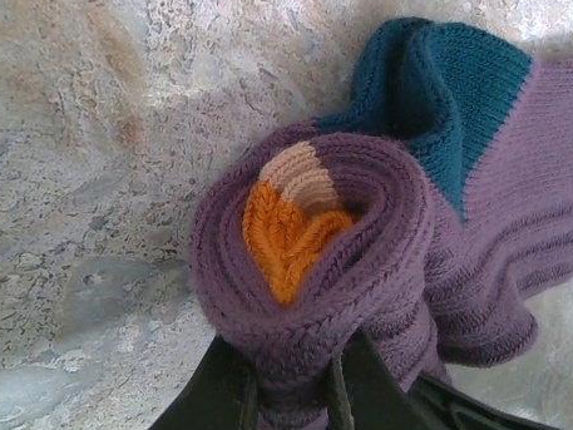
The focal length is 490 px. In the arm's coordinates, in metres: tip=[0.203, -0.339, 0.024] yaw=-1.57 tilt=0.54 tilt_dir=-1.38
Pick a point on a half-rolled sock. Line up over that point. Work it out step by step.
Half-rolled sock: pixel (385, 218)
Spot straight below the gripper: (250, 267)
Gap right in the image ≈ 0.010 m
Gap up in the image ≈ 0.025 m
Image right, in the arm's axes = (cos(yaw), sin(yaw)) = (cos(-1.57), sin(-1.57)) = (0.001, -1.000)
Image up, in the arm's axes = (-sin(yaw), cos(yaw)) = (1.000, 0.001)
Move = gap right × image right + gap up × image up = 0.010 × (0.001, -1.000) + 0.025 × (1.000, 0.001) = (0.025, -0.010) m
Target = tip + move = (0.203, -0.339) + (0.025, -0.010) = (0.228, -0.349) m
Distance to move = √(0.025² + (-0.010)²) = 0.027 m
Lined up to begin with (within 0.02 m)? 0.027 ≥ 0.02, so no
